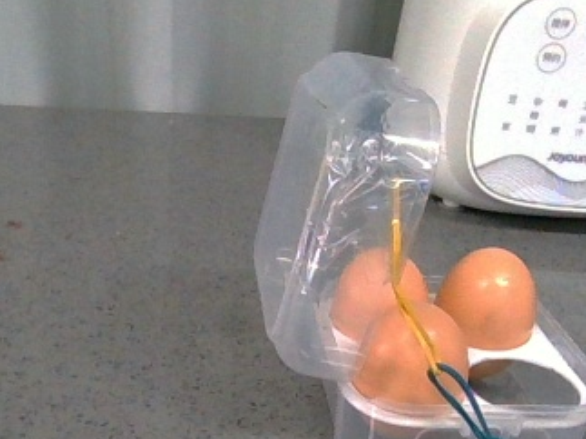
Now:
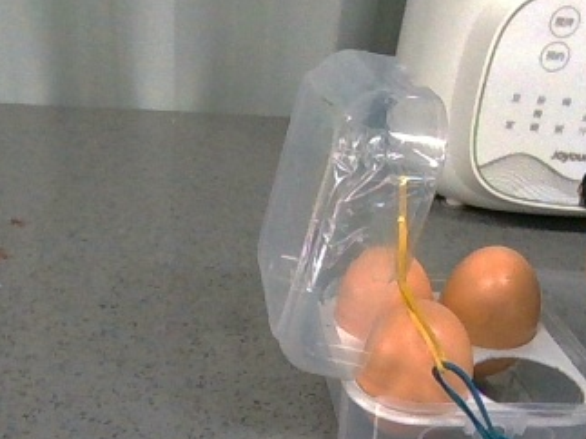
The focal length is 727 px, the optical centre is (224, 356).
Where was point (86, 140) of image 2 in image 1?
[83, 142]
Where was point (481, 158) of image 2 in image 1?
[478, 160]
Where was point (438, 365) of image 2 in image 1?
[433, 367]
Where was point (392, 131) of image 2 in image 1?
[386, 133]
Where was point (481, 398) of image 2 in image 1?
[477, 399]
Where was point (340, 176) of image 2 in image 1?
[334, 179]
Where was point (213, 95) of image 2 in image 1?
[210, 96]
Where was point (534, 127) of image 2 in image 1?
[530, 129]
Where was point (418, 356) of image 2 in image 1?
[413, 358]
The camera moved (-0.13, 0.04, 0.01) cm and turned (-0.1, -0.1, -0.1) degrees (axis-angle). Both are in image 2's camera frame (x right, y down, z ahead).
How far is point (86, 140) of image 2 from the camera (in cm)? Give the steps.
In image 1: (83, 142)
Lens distortion: small
Without the rotation = (83, 142) rotated by (0.1, 0.1, 0.1) degrees = (85, 140)
Disparity in x = 85 - 86 = -1 px, too small to triangulate
Depth by eye ≈ 63.9 cm
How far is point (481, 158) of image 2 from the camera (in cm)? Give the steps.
In image 1: (478, 160)
Lens distortion: small
Without the rotation = (478, 160) rotated by (0.1, 0.1, 0.1) degrees = (480, 159)
Disparity in x = 480 - 481 = -1 px, too small to triangulate
Depth by eye ≈ 46.5 cm
